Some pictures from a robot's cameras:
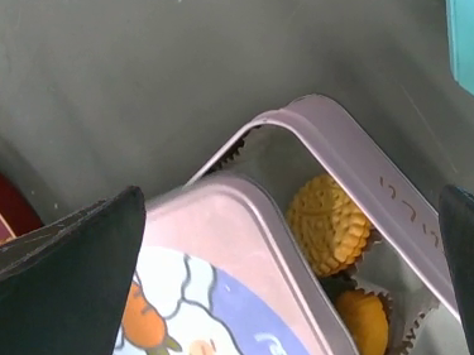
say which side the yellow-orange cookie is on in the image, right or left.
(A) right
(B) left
A

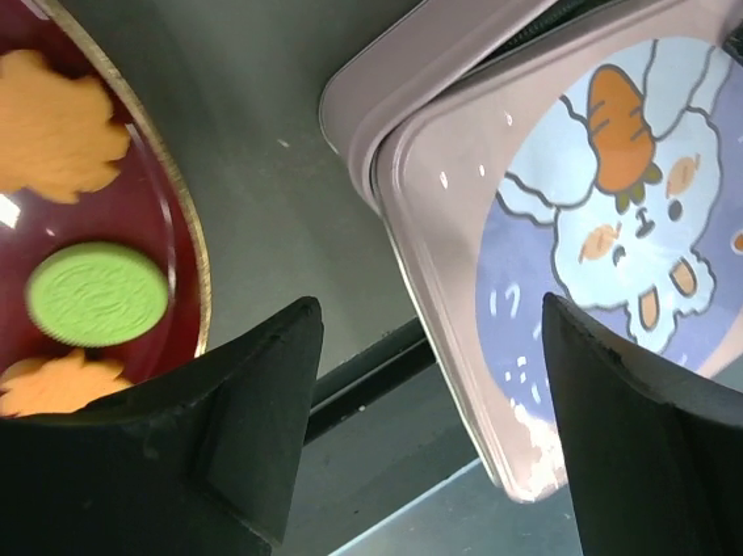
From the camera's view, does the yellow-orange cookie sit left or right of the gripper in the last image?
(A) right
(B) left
B

